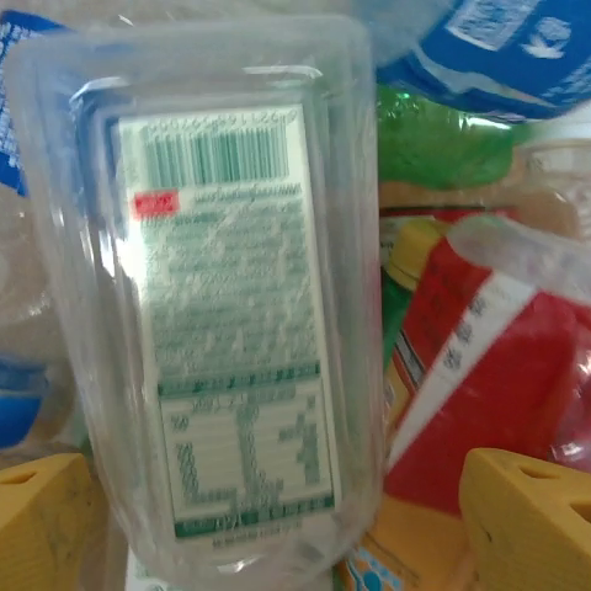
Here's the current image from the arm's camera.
Is the bottle at (586, 156) leftward or rightward of the gripper? Answer: right
Depth to the bottle at (586, 156), please. In meters, please. Answer: 0.148
